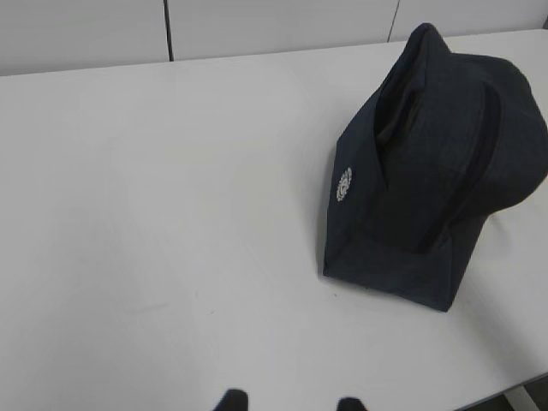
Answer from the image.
**Question:** The spot at pixel x=198, y=219 — depth (centimeters)? Roughly is fine. Reply in plain English.
**Answer:** I'd estimate 45 cm.

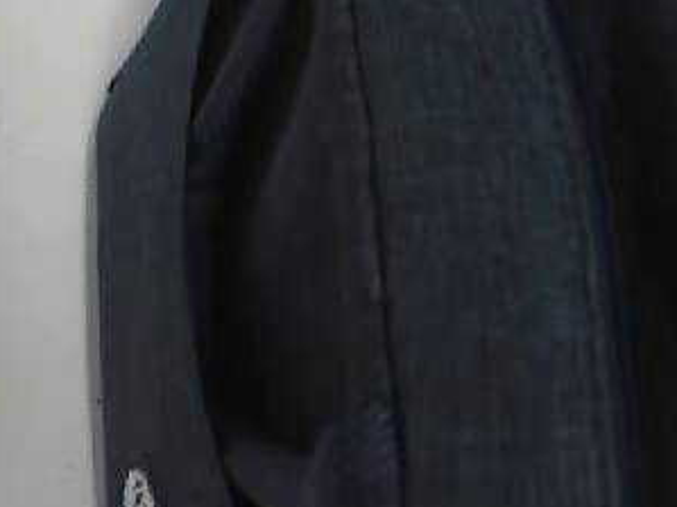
**Question:** The spot at pixel x=44, y=331 — depth (centimeters)? Roughly is fine. Reply in plain English.
**Answer:** I'd estimate 39 cm.

